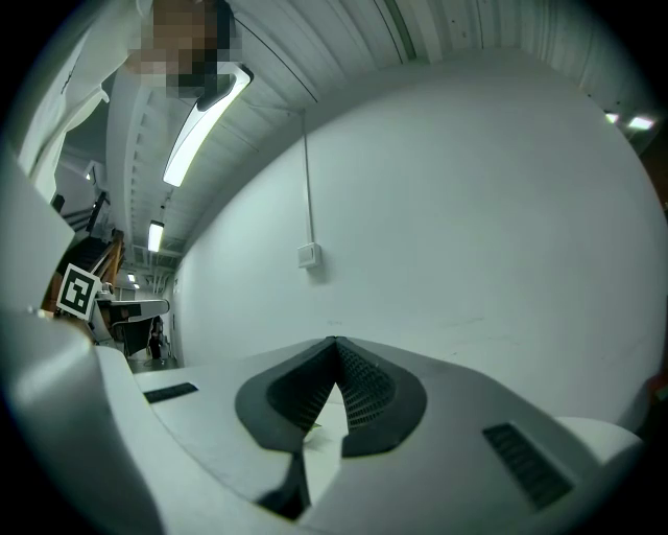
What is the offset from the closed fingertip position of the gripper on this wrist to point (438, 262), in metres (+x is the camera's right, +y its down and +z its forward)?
(0.310, -0.052, 0.319)

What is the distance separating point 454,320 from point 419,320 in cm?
10.4

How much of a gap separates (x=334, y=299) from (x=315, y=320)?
0.404 feet

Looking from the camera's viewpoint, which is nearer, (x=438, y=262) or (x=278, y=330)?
(x=438, y=262)

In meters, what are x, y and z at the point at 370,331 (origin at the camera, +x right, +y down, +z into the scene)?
(0.108, 0.230, 0.494)

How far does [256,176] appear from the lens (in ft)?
3.679

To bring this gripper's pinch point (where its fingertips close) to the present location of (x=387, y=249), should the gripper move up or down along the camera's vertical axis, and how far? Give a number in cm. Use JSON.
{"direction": "up", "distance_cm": 9.8}

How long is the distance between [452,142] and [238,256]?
135.3 cm

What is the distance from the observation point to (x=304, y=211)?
0.741 metres

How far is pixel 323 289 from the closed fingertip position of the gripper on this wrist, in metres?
0.512

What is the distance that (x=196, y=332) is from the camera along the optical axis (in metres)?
1.412

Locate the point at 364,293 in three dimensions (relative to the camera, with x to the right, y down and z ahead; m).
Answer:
(0.093, 0.104, 0.527)

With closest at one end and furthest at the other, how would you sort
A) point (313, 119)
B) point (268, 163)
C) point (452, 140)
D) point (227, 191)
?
point (452, 140) < point (313, 119) < point (268, 163) < point (227, 191)

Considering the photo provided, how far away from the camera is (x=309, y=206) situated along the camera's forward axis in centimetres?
72.8

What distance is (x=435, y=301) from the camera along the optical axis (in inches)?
16.21

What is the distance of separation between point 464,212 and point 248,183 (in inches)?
58.53

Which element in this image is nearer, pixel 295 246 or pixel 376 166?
pixel 376 166

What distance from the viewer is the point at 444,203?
437mm

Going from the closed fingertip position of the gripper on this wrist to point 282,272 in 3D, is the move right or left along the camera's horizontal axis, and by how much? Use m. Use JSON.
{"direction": "left", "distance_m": 0.265}

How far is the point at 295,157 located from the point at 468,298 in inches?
44.18

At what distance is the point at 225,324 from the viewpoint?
1.002m

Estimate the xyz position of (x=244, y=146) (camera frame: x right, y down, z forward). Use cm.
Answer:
(-90.0, -112.3, 119.5)

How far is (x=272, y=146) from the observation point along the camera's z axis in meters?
1.091

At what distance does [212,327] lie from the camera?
1.144m

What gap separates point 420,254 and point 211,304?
1659 millimetres

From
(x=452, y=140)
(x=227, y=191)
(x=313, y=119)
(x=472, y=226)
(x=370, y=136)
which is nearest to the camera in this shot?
(x=472, y=226)

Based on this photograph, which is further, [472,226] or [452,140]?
[452,140]
